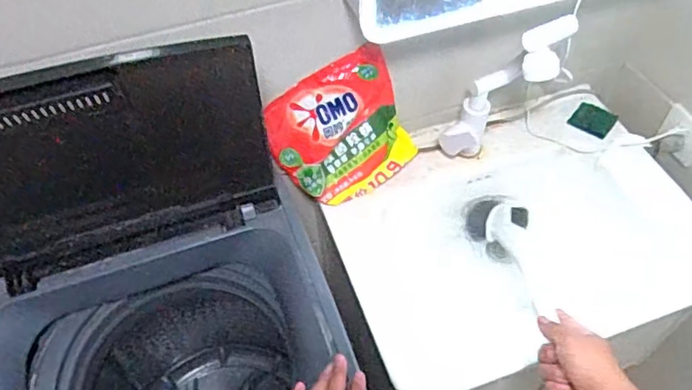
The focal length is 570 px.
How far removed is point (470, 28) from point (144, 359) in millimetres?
923

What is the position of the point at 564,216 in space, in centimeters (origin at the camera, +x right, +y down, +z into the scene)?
(41.1, 3.9, 107.2)

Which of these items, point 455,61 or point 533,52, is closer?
point 533,52

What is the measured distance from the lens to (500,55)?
42.63 inches

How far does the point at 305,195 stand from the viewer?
3.296 ft

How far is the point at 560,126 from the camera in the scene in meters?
1.141

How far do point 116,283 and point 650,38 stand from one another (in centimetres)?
108.0

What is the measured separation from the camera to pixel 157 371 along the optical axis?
1199 millimetres

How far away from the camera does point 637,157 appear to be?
3.542 feet

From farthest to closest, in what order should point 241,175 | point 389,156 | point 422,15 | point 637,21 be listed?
1. point 637,21
2. point 389,156
3. point 241,175
4. point 422,15

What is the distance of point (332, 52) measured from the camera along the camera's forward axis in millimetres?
890

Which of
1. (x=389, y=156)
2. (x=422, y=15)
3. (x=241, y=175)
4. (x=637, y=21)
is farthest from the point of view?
(x=637, y=21)

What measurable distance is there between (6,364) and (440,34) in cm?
86.9

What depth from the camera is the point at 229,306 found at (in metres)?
1.270

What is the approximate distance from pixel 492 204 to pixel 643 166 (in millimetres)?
287

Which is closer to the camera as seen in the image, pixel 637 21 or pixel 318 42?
pixel 318 42

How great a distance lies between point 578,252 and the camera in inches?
41.17

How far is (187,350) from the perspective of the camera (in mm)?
1236

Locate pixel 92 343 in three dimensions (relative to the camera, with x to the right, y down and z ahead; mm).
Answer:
(-395, 232, 889)

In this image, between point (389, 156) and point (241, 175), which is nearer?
point (241, 175)

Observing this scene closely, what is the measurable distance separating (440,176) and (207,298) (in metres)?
0.571

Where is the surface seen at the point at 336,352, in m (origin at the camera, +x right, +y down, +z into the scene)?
(-0.012, 0.205, 0.744)

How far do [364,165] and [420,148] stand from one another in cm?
14.1
